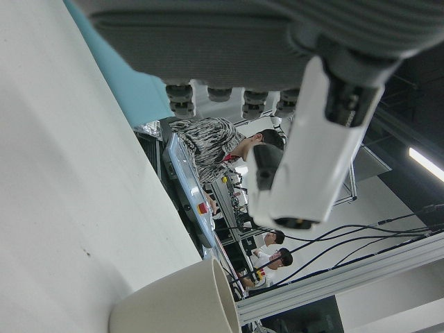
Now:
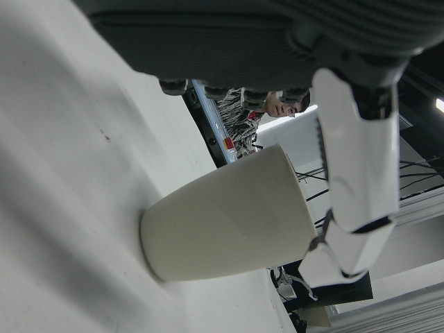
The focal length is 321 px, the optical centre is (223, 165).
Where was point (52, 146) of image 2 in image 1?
[47, 267]
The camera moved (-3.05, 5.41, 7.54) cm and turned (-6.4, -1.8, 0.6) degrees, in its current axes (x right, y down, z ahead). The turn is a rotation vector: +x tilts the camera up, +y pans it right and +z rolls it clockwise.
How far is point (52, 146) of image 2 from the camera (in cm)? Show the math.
Match in image 1: (47, 267)
Lens distortion: small
Corrected for the turn = (47, 267) rotated by (6.4, 1.8, -0.6) degrees = (65, 229)
Disparity in y = 229 − 146 = 83 px
Pixels from centre = 229 − 165 = 64 px
Depth = (focal length × move down − pixels from centre × move ahead) ÷ disparity = (321 × 5.41 − 64 × 7.54) ÷ 83 = (1736.61 − 482.56) ÷ 83 = 1254.05 ÷ 83 = 15.1 cm
